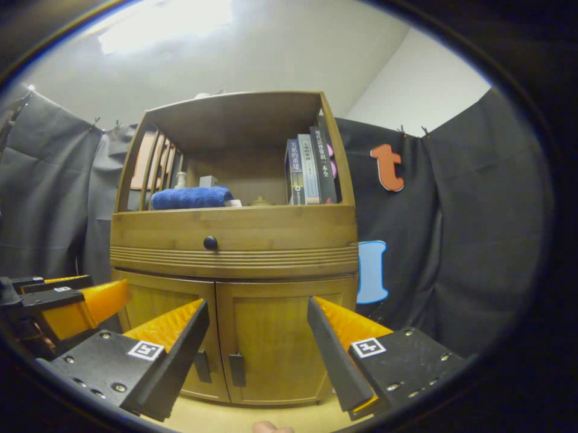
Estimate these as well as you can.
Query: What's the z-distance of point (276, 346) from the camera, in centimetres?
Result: Its depth is about 28.9 centimetres.
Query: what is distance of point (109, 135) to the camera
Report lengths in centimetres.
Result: Somewhere near 62.1 centimetres.
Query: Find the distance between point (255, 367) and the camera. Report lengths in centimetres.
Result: I'd say 27.4 centimetres.
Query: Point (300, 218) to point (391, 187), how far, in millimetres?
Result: About 693 millimetres apart.
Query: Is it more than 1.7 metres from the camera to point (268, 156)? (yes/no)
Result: no
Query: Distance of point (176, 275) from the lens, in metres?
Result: Roughly 0.296 metres.
